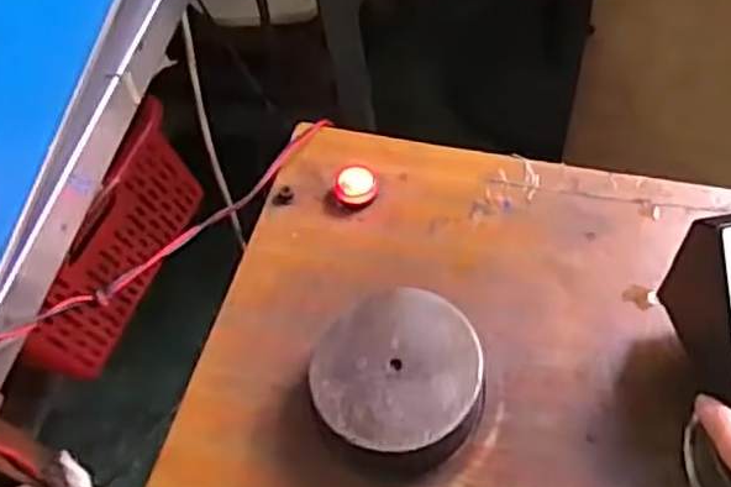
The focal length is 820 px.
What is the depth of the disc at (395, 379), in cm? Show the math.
Endpoints: (395, 287), (395, 469)
Actual size ≈ 10.1 cm
Size in pixels = 469 - 287 = 182 px
Distance = focal length × actual size / size in pixels = 820 × 10.1 / 182 = 45.5 cm
